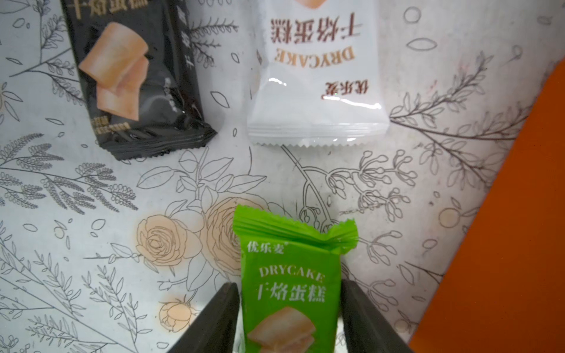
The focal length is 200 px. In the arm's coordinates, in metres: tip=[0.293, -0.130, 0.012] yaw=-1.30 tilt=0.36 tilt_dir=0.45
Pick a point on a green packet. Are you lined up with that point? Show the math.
Green packet: pixel (292, 263)
Spot straight below the gripper: (285, 290)
Gap right in the picture ≈ 0.003 m
Gap up in the picture ≈ 0.019 m
Picture right, in the arm's axes = (cos(yaw), sin(yaw)) = (cos(-1.30), sin(-1.30)) = (0.267, -0.964)
Picture up, in the arm's axes = (-sin(yaw), cos(yaw)) = (0.964, 0.267)
Move = gap right × picture right + gap up × picture up = 0.003 × (0.267, -0.964) + 0.019 × (0.964, 0.267) = (0.019, 0.002) m
New position = tip + move = (0.293, -0.130) + (0.019, 0.002) = (0.312, -0.128) m
Length of the move = √(0.019² + 0.002²) = 0.019 m
Lined up (within 0.02 m)? 0.019 < 0.02, so yes
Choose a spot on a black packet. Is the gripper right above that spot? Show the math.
Black packet: pixel (137, 76)
Spot straight below the gripper: (285, 290)
Gap right in the picture ≈ -0.055 m
Gap up in the picture ≈ 0.088 m
Picture right, in the arm's axes = (cos(yaw), sin(yaw)) = (cos(-1.30), sin(-1.30)) = (0.267, -0.964)
Picture up, in the arm's axes = (-sin(yaw), cos(yaw)) = (0.964, 0.267)
Move = gap right × picture right + gap up × picture up = -0.055 × (0.267, -0.964) + 0.088 × (0.964, 0.267) = (0.070, 0.077) m
New position = tip + move = (0.293, -0.130) + (0.070, 0.077) = (0.363, -0.053) m
Length of the move = √(0.070² + 0.077²) = 0.104 m
Lined up (within 0.02 m)? 0.104 ≥ 0.02, so no
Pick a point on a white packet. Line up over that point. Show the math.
White packet: pixel (315, 76)
Spot straight below the gripper: (285, 290)
Gap right in the picture ≈ 0.010 m
Gap up in the picture ≈ 0.086 m
Picture right, in the arm's axes = (cos(yaw), sin(yaw)) = (cos(-1.30), sin(-1.30)) = (0.267, -0.964)
Picture up, in the arm's axes = (-sin(yaw), cos(yaw)) = (0.964, 0.267)
Move = gap right × picture right + gap up × picture up = 0.010 × (0.267, -0.964) + 0.086 × (0.964, 0.267) = (0.086, 0.013) m
New position = tip + move = (0.293, -0.130) + (0.086, 0.013) = (0.379, -0.117) m
Length of the move = √(0.086² + 0.013²) = 0.087 m
Lined up already (within 0.02 m)? 0.087 ≥ 0.02, so no
